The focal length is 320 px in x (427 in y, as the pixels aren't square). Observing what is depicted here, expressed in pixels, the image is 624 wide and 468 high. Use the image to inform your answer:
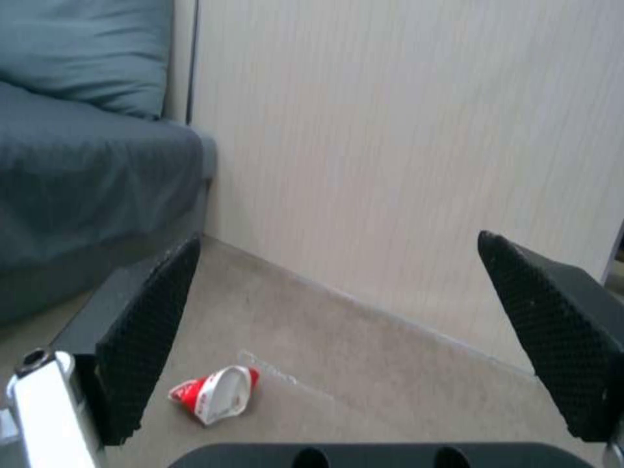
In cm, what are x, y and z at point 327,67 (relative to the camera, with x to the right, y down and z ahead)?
(4.7, -38.0, 96.0)

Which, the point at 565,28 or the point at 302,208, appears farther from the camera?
the point at 302,208

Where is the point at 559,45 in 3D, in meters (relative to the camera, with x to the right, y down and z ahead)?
(0.604, -0.346, 0.768)

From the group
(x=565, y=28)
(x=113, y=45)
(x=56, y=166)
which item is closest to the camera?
(x=56, y=166)

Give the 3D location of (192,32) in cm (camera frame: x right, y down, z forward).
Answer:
(-40.8, -51.7, 107.7)

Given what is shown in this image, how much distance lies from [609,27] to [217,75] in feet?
3.51

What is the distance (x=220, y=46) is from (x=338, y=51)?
1.337 feet

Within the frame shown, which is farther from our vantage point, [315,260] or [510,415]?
[315,260]

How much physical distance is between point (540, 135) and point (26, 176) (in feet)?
3.69

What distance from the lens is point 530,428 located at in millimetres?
747

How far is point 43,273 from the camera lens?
63.7cm

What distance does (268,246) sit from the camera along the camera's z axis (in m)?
1.15

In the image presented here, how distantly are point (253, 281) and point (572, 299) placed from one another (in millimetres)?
972

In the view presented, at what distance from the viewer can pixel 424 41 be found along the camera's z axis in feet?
2.83

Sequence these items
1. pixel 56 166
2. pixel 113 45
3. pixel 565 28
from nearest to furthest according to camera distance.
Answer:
pixel 56 166
pixel 565 28
pixel 113 45

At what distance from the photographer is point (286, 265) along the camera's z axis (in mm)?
1141

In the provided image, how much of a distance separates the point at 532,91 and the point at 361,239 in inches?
21.49

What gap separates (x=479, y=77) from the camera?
2.750 ft

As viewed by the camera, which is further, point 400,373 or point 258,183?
point 258,183

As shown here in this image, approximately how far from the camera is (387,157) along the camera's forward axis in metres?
0.96

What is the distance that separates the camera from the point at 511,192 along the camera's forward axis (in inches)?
34.21

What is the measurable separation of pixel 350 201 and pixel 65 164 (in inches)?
28.62

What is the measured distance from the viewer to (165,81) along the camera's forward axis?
1058 mm
